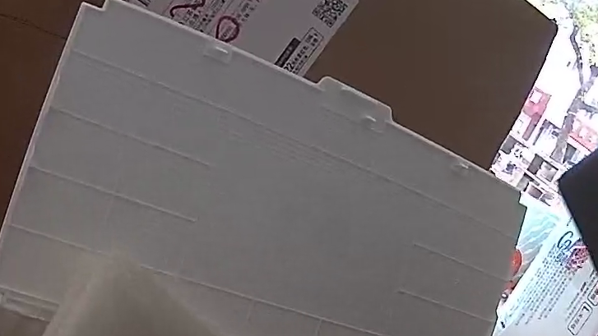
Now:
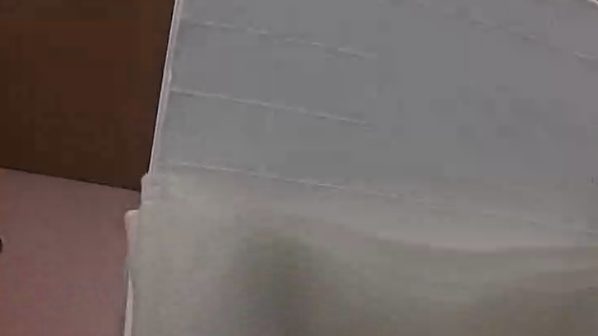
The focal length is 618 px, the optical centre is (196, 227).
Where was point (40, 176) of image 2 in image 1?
out of view
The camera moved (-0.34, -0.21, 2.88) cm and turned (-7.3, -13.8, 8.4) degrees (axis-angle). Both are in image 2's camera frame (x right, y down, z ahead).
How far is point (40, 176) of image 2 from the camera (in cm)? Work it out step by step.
Same point in image 1: out of view, so can't triangulate
Depth ≈ 36.3 cm
